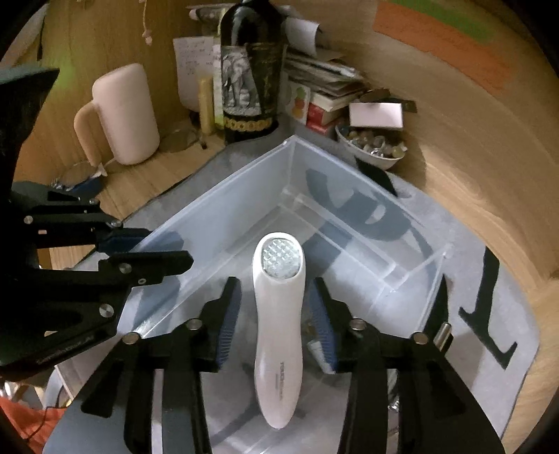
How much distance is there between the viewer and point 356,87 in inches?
9.00

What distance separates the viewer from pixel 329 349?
0.069 m

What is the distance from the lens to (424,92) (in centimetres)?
20.7

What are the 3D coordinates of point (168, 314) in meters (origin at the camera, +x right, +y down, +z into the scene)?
(-0.091, 0.071, 0.159)

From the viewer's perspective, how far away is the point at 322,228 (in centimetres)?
21.5

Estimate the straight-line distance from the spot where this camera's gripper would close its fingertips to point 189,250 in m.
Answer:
0.072

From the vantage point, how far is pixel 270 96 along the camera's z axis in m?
0.218

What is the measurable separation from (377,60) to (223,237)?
33.5cm

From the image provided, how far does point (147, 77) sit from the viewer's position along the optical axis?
236 mm

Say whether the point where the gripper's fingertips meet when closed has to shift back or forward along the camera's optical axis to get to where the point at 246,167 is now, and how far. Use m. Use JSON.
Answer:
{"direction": "forward", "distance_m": 0.024}

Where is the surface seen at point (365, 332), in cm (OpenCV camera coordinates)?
(3.4, 3.8, 6.9)

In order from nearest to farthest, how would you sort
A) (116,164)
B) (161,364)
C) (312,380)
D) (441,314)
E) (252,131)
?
(161,364) < (312,380) < (441,314) < (252,131) < (116,164)

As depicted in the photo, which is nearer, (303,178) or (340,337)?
(340,337)

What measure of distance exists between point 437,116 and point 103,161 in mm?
535

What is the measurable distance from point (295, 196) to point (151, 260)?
15.3 cm

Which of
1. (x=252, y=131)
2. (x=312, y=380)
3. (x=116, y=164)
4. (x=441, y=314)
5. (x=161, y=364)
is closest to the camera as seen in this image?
(x=161, y=364)

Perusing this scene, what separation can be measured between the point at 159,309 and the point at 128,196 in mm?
174

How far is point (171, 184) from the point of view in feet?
0.844

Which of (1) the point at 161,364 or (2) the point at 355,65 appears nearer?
(1) the point at 161,364

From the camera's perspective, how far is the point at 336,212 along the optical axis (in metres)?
0.198

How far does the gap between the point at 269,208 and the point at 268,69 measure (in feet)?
0.510

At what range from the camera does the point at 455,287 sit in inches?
7.29

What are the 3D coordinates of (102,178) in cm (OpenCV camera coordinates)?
(-26.6, -8.1, 24.8)

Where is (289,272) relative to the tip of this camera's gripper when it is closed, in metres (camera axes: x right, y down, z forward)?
(0.009, -0.008, 0.019)

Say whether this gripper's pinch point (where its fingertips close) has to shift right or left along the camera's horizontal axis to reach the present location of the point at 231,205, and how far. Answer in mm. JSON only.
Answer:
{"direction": "left", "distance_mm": 34}

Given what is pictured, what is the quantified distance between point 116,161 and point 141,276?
11.97 inches

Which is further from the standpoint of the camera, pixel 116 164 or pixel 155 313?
pixel 116 164
